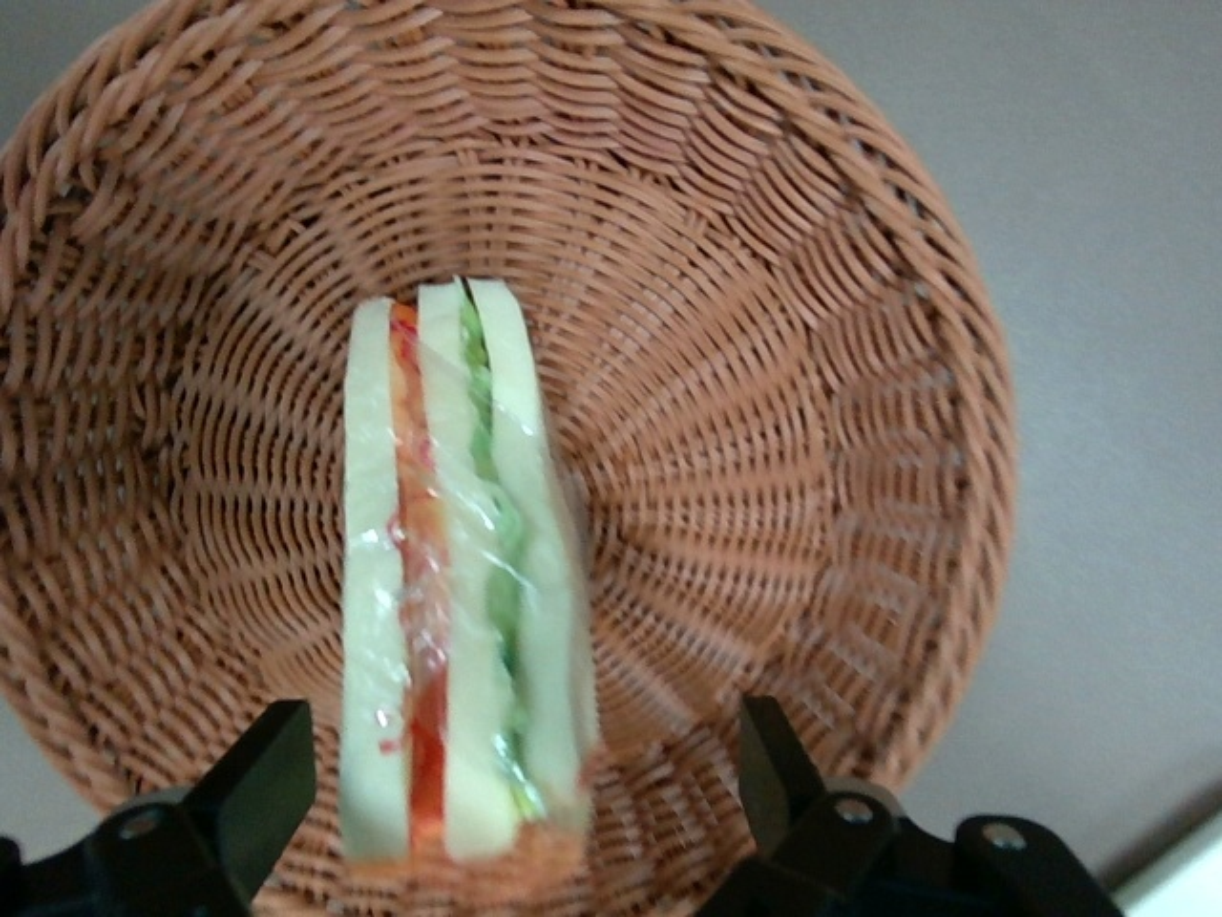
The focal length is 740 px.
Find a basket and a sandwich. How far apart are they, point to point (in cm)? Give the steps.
Basket: pixel (802, 383), depth ~ 23.2 cm
Sandwich: pixel (459, 593), depth ~ 15.3 cm
Gap in the image plane ~ 10.5 cm
Depth gap = 23.2 - 15.3 = 7.9 cm
Distance = sqrt(gap in the image plane**2 + depth gap**2) = sqrt(10.5**2 + 7.9**2) = 13.1 cm
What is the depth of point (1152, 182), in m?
0.228
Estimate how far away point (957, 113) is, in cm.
22.4
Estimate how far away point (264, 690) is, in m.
0.257
